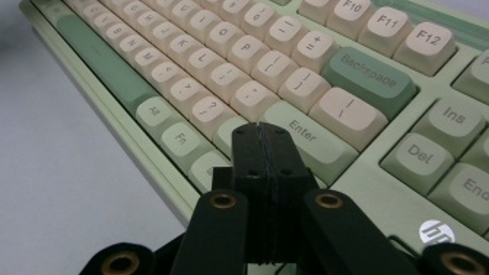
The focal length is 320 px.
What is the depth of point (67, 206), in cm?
16.9
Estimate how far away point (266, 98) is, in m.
0.142
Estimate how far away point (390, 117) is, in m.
0.127
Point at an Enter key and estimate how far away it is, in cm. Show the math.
Pixel: (304, 135)
Opposite edges: (273, 105), (343, 169)
Size in pixels = √((343 − 273)² + (169 − 105)²) = 95 px
Real size ≈ 3.9 cm
Distance from the camera = focal length × real size / size in pixels = 320 × 3.9 / 95 = 13.1 cm
